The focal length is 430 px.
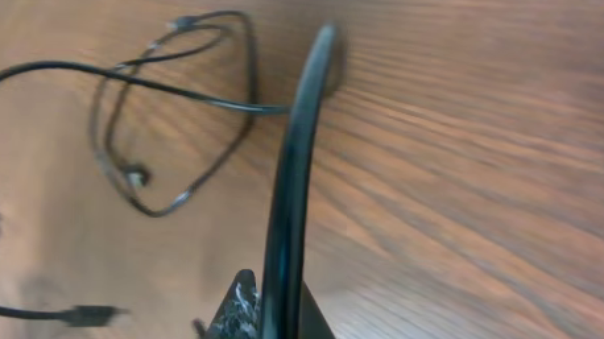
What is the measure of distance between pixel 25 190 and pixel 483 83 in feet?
1.763

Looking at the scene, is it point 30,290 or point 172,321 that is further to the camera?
point 30,290

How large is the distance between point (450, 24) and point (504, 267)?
149mm

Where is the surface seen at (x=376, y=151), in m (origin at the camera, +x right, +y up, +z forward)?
(0.046, 0.012, 0.276)

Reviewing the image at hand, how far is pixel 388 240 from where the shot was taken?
25.5 cm

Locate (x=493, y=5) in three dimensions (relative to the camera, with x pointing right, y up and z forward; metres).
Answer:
(0.114, 0.098, 0.264)

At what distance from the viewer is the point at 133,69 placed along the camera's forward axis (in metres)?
0.463

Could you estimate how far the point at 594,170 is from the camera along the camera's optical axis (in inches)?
8.41

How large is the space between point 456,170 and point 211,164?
19.1 centimetres

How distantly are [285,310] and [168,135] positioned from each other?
350 mm

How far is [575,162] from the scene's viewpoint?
218 millimetres

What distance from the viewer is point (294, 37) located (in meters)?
0.344

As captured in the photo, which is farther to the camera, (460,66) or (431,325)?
(460,66)

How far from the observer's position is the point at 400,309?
240 mm

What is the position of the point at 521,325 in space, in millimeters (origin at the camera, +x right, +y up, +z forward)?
(101, -72, 210)

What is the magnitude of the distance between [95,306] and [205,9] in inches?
12.04

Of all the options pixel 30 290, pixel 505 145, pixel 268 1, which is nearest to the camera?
pixel 505 145

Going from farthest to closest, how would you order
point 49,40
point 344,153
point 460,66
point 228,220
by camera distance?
point 49,40 → point 228,220 → point 344,153 → point 460,66

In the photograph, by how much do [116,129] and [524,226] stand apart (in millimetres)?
388

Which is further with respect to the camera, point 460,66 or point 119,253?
point 119,253

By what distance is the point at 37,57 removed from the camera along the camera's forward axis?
636 millimetres

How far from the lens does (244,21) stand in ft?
1.259

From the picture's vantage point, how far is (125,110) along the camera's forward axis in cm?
44.6
